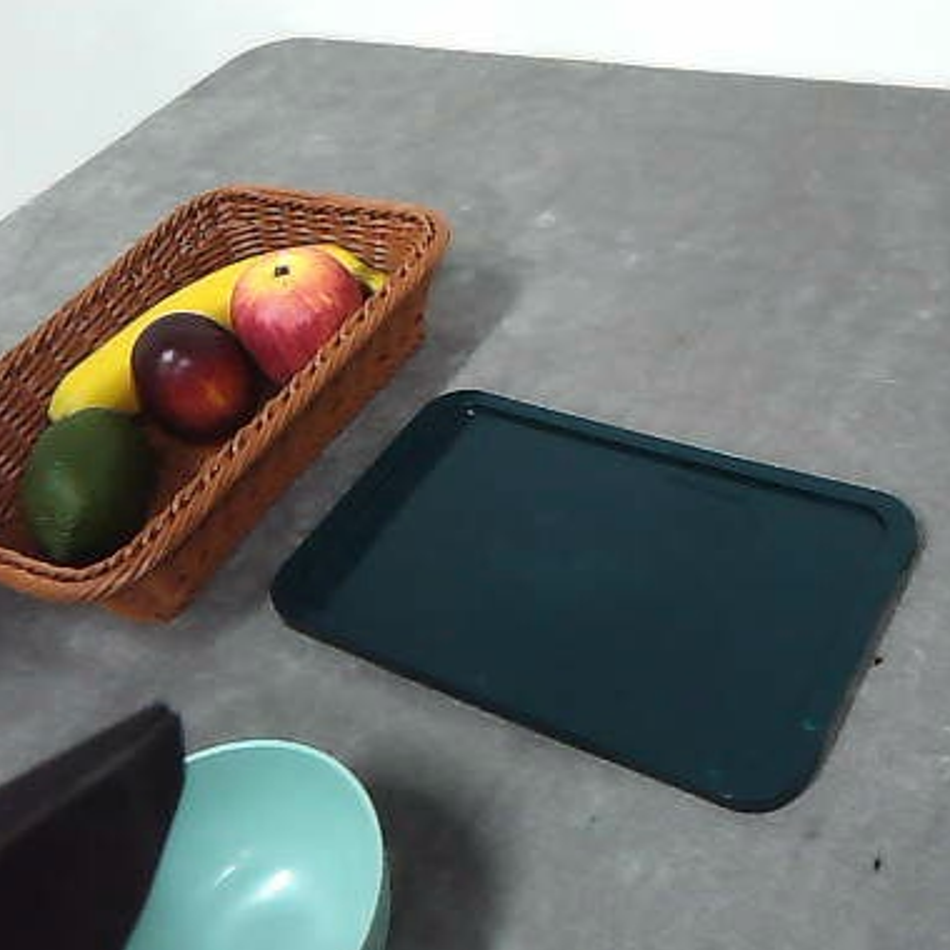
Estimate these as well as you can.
how far the banana @ [113, 378] from the dark maroon fruit @ [196, 371]
Report lengths in centimetres.
Answer: 5.9 cm.
What's the z-distance of the red-orange fruit @ [296, 313] from the camera? Report lengths in centimetres.
Answer: 57.6 cm.
How far would I have to move to get from the red-orange fruit @ [296, 313] to the wicker basket @ [313, 406] in a straight line? Report lengths in centimetres.
Answer: 5.1 cm.
